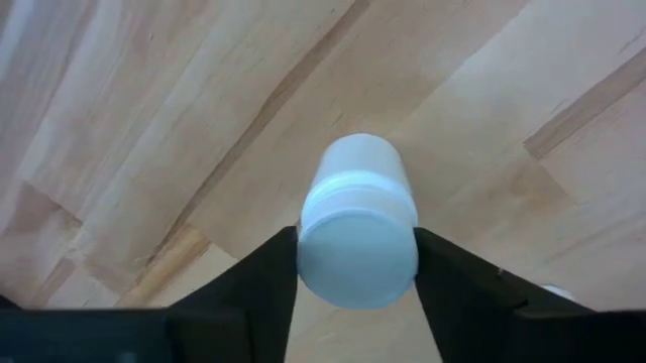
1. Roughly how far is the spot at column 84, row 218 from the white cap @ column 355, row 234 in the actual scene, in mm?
193 millimeters
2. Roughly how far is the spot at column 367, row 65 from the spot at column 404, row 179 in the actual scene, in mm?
61 millimeters
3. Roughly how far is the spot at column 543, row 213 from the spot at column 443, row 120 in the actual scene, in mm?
71 millimeters
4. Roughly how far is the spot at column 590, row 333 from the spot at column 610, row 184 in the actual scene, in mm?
152 millimeters
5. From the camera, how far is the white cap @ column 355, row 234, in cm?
9.0 centimeters
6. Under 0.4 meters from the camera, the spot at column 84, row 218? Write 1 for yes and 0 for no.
1
